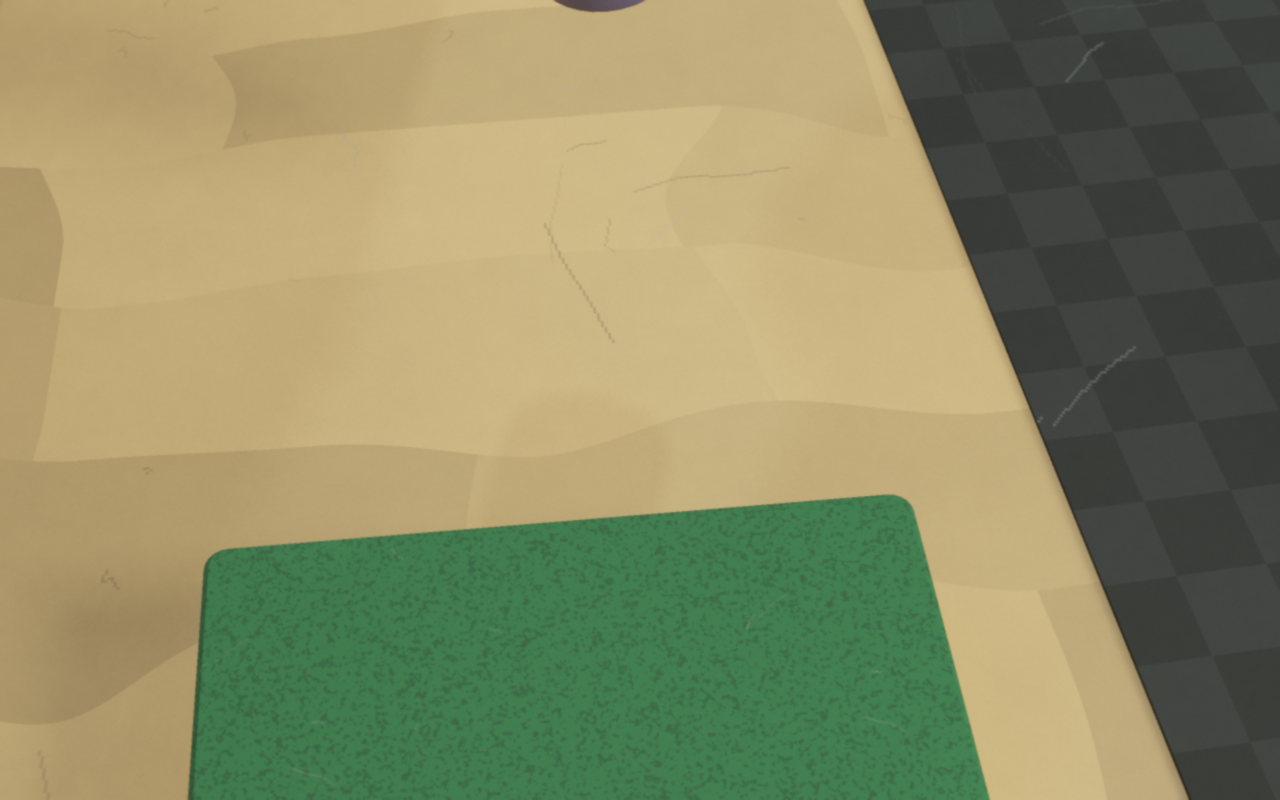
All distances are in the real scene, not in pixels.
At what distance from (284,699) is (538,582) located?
42mm

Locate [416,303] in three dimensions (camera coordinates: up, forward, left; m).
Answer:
(0.020, 0.350, 0.046)

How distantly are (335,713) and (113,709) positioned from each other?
0.190 feet

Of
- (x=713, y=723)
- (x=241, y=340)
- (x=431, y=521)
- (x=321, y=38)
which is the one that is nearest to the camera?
(x=713, y=723)

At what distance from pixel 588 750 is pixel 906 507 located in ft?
0.220

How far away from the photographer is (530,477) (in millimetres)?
321

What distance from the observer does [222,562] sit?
269 millimetres

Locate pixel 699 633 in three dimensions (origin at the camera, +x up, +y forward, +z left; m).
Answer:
(-0.036, 0.261, -0.009)

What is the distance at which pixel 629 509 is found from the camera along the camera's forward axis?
12.46 inches

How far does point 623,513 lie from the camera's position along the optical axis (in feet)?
1.036

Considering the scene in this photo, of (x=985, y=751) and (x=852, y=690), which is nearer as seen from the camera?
(x=852, y=690)

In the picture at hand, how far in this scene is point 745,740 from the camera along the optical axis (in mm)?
249

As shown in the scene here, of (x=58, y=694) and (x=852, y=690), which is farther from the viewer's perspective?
(x=58, y=694)

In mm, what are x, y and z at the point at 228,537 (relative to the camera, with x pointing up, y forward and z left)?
(-25, 312, 75)

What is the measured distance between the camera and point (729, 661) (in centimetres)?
25.8

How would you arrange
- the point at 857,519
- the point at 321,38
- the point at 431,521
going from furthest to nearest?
the point at 321,38 > the point at 431,521 > the point at 857,519

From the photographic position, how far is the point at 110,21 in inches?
16.12

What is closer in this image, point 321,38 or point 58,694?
point 58,694

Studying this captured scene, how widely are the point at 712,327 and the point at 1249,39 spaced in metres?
0.160

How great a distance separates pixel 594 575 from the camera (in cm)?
26.8

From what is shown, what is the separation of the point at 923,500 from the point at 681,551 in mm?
67

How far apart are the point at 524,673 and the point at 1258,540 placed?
0.142 metres

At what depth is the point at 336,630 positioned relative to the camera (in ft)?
0.855
